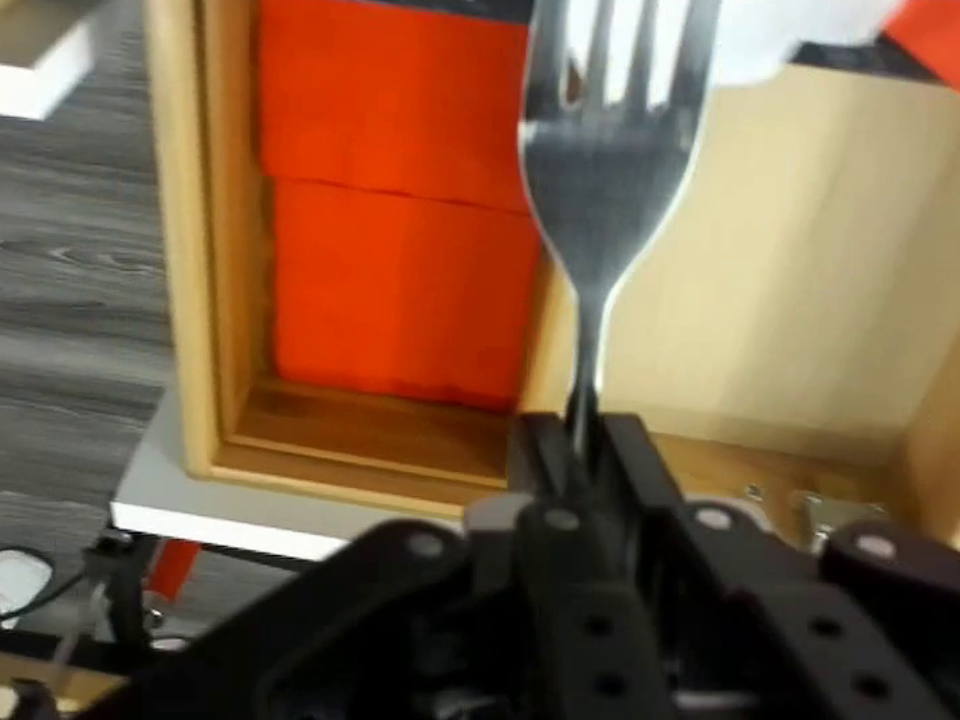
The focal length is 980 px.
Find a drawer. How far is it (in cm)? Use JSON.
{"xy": [885, 296], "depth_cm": 47.4}
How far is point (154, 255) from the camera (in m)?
1.41
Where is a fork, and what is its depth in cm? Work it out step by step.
Location: (605, 142)
Edges: (521, 157), (685, 183)
Size in pixels = √((685 − 521)² + (183 − 157)²) = 166 px
True size ≈ 2.6 cm
Depth = focal length × true size / size in pixels = 980 × 2.6 / 166 = 15.3 cm
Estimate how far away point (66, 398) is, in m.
1.61
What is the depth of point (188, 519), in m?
0.49
